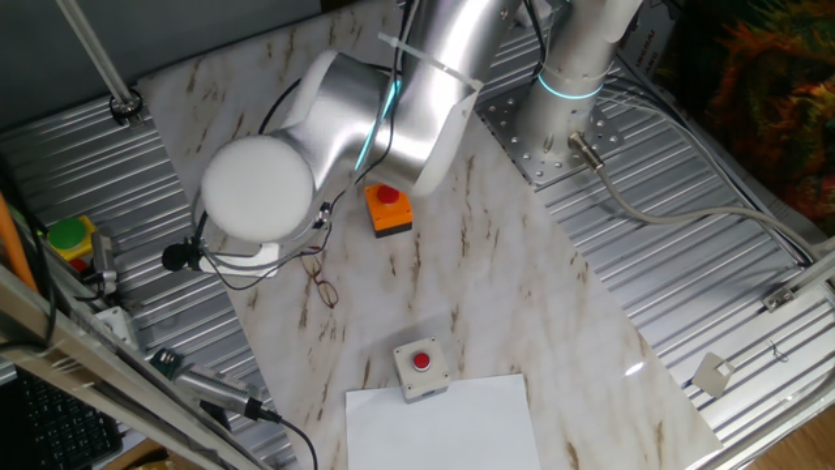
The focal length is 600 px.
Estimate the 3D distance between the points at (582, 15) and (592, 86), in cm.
16.5
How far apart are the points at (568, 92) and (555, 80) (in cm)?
3.3
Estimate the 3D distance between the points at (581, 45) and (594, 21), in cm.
5.4
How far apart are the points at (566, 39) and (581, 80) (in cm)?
8.5
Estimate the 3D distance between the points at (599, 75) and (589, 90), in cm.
3.7
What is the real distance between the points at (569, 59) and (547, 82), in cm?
7.8
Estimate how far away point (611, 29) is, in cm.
94.0
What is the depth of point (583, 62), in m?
1.008
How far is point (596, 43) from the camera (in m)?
0.971
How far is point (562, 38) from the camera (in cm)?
99.6
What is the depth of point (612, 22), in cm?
92.1
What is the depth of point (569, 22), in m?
0.971
